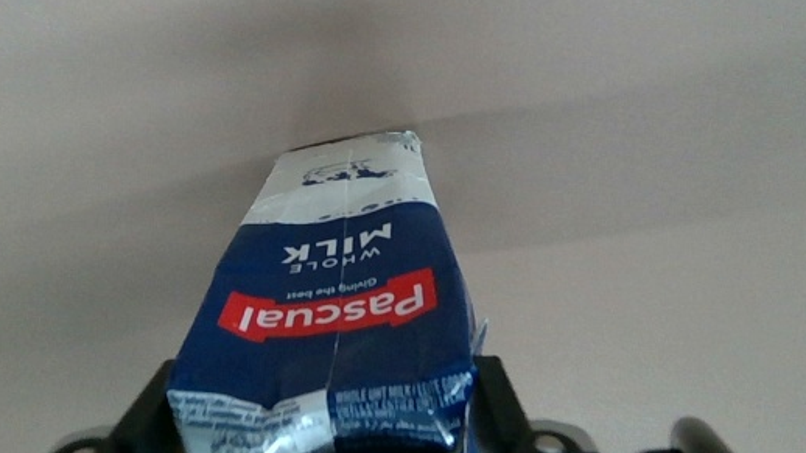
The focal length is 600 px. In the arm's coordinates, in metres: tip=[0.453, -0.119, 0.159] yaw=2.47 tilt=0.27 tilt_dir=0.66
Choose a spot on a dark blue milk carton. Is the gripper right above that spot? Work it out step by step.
Dark blue milk carton: pixel (322, 380)
Going straight down, the gripper lands at: (333, 377)
Error right in the picture ≈ -0.001 m
Error up in the picture ≈ 0.012 m
Picture right, in the arm's axes = (cos(yaw), sin(yaw)) = (cos(2.47), sin(2.47)) = (-0.783, 0.622)
Picture up, in the arm's axes = (-sin(yaw), cos(yaw)) = (-0.622, -0.783)
Move = error right × picture right + error up × picture up = -0.001 × (-0.783, 0.622) + 0.012 × (-0.622, -0.783) = (-0.007, -0.010) m
Target = tip + move = (0.453, -0.119) + (-0.007, -0.010) = (0.446, -0.129) m
Distance to move = √((-0.007)² + (-0.010)²) = 0.012 m
Lined up (within 0.02 m)? 0.012 < 0.02, so yes
